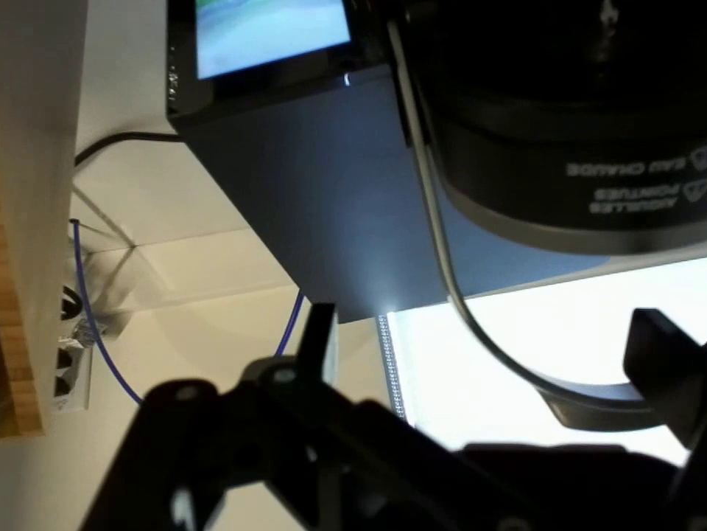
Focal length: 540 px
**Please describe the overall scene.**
The view shows a dark, box-shaped appliance with a rounded black part bearing white printed warnings in French. Black gripper parts occupy the lower foreground, with a pale wall and a very bright white area behind them. A wooden edge is visible at the left.

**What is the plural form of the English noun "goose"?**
The plural form of "goose" is "geese".

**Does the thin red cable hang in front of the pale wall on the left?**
The thin cable hanging in front of the pale wall is blue, not red.

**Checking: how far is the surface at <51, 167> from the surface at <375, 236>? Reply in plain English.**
Somewhere around 14.9 cm.

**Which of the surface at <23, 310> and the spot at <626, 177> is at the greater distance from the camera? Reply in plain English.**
The farther one is the surface at <23, 310>.

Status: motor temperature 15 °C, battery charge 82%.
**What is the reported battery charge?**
82%.

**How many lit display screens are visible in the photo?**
There is one lit display screen visible.

